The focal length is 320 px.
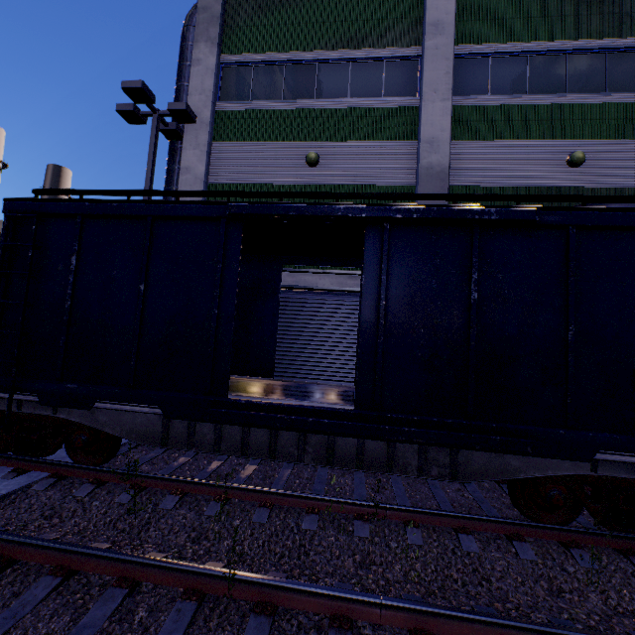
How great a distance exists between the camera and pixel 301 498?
514 cm

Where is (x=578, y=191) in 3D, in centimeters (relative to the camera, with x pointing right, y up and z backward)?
(791, 380, -960)

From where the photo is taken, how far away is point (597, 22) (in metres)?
9.98

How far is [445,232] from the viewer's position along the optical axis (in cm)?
489

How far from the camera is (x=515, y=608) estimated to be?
11.6 ft

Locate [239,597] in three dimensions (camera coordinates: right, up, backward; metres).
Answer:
(-0.80, -2.87, -3.25)

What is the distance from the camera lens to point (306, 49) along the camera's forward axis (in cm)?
1104

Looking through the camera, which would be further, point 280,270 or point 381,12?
point 381,12

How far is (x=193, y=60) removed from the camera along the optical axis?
444 inches

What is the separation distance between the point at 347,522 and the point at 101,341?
196 inches

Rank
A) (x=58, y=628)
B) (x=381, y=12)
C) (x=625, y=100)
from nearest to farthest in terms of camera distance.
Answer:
(x=58, y=628) → (x=625, y=100) → (x=381, y=12)

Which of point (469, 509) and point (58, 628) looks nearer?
point (58, 628)

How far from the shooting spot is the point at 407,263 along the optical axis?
16.1 ft

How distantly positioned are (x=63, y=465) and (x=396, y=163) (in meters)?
11.4

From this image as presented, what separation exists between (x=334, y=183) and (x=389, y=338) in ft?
24.3

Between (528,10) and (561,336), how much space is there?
12.1 m

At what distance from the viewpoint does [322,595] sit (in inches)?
127

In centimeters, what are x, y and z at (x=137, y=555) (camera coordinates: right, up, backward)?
(-200, -263, -352)

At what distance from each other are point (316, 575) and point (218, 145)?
12.2 meters

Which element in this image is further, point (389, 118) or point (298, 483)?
point (389, 118)

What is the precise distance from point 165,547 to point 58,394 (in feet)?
10.5

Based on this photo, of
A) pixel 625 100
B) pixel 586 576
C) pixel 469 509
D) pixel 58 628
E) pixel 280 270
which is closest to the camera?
pixel 58 628

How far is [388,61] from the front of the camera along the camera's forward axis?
10781 mm
